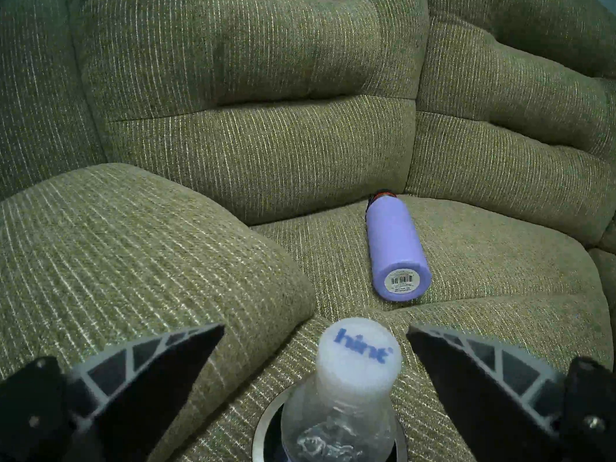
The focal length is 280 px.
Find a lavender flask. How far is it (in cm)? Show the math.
Position in the image: (394, 255)
Opposite edges: (369, 255), (419, 238)
Size in the image = √((419 - 369)² + (255 - 238)²) = 53 px
True size ≈ 7.1 cm
Depth = focal length × true size / size in the image = 280 × 7.1 / 53 = 37.5 cm
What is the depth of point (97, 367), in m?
0.07
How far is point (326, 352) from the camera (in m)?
0.11
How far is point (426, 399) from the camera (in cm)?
21.5
